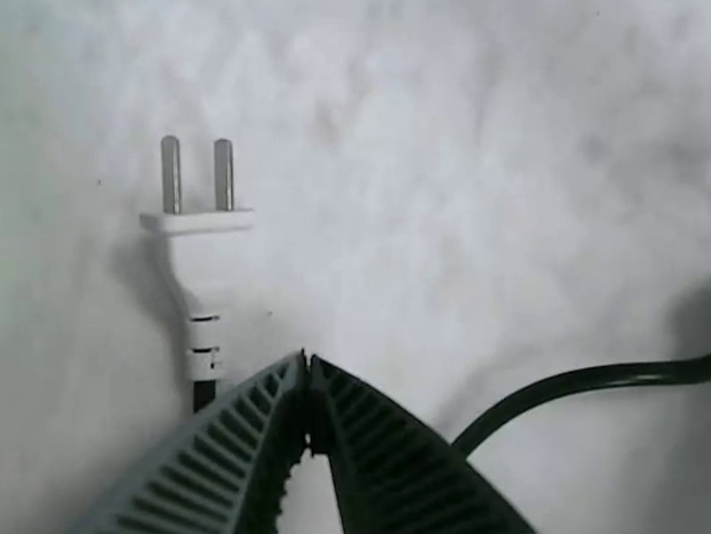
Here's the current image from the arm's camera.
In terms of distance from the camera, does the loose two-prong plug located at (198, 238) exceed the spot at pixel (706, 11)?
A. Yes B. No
B. No
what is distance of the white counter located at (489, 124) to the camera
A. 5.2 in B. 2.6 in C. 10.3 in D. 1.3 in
A. 5.2 in
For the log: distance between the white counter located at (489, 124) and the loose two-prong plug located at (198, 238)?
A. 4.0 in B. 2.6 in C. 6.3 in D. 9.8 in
B. 2.6 in
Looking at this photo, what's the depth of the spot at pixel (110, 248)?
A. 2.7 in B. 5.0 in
B. 5.0 in
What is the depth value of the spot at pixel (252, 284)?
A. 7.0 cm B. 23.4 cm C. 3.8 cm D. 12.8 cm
D. 12.8 cm
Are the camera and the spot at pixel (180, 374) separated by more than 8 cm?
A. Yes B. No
A. Yes
